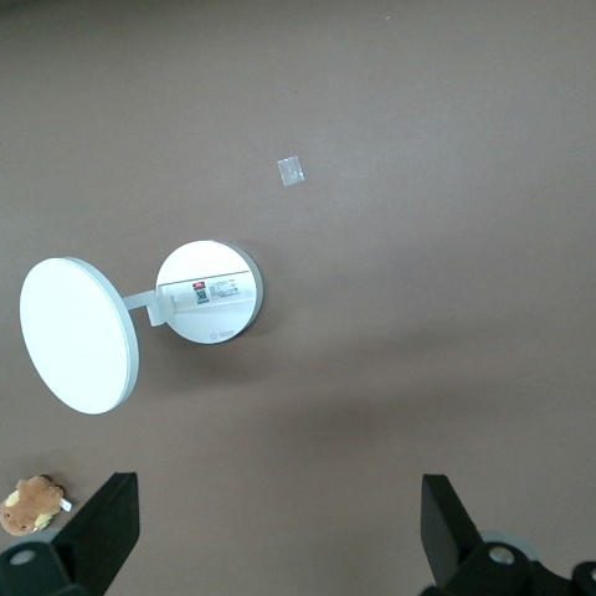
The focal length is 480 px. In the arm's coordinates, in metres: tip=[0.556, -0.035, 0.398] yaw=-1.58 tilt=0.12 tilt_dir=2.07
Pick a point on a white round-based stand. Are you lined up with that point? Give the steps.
White round-based stand: at (77, 329)
Where the gripper would land: (341, 305)
Error right in the picture ≈ -0.173 m
Error up in the picture ≈ 0.020 m (as if seen from straight overhead; perspective puts the point's pixel below the landing spot)
Picture right, in the arm's axes = (cos(yaw), sin(yaw)) = (cos(-1.58), sin(-1.58)) = (-0.009, -1.000)
Picture up, in the arm's axes = (-sin(yaw), cos(yaw)) = (1.000, -0.009)
Move = error right * picture right + error up * picture up = -0.173 * (-0.009, -1.000) + 0.020 * (1.000, -0.009) = (0.022, 0.173) m
Target = tip + move = (0.556, -0.035) + (0.022, 0.173) = (0.578, 0.138) m
Distance to move = sqrt(0.022^2 + 0.173^2) = 0.174 m
Lined up (within 0.02 m)? 0.174 >= 0.02, so no
